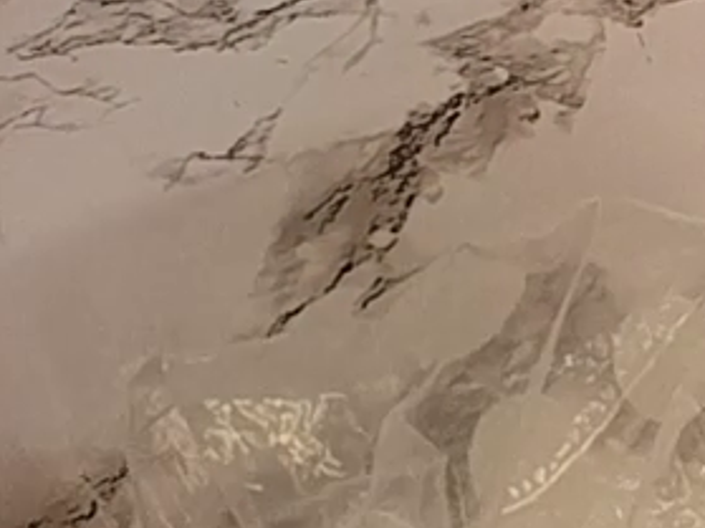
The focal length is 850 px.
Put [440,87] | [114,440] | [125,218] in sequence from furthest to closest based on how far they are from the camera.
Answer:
[440,87]
[125,218]
[114,440]

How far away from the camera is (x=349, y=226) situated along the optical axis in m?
0.205

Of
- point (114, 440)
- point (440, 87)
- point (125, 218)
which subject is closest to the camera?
point (114, 440)

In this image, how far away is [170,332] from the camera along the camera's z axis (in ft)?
0.608

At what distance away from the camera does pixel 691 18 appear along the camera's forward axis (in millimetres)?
262

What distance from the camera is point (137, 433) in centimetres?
17.4

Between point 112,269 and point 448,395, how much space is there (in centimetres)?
8.1

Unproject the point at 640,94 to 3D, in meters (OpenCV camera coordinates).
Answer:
(0.086, -0.051, 0.242)

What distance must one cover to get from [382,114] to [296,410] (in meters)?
0.083

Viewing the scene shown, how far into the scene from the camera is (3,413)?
17.1 cm

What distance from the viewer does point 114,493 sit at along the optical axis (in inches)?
6.60

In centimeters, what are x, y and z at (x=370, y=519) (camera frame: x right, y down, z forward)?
(0.3, 5.4, 17.4)

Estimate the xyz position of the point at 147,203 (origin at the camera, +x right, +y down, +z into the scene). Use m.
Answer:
(-0.049, -0.014, 0.198)

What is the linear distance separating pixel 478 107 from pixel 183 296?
3.79 inches

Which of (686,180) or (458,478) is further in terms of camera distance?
(686,180)

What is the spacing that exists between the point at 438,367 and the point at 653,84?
0.119 meters

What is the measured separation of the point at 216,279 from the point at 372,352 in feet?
0.128

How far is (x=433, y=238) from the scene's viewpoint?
0.207 metres

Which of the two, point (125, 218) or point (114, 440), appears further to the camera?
point (125, 218)

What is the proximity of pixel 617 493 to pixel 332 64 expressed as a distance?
0.132 metres

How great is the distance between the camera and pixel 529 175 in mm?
221

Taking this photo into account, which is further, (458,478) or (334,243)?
(334,243)

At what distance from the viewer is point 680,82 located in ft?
0.815
